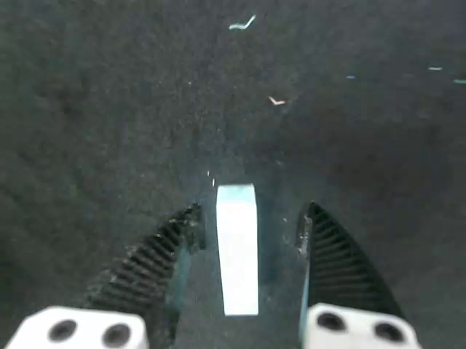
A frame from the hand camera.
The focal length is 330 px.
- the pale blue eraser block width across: 1.7 cm
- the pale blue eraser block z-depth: 14.4 cm
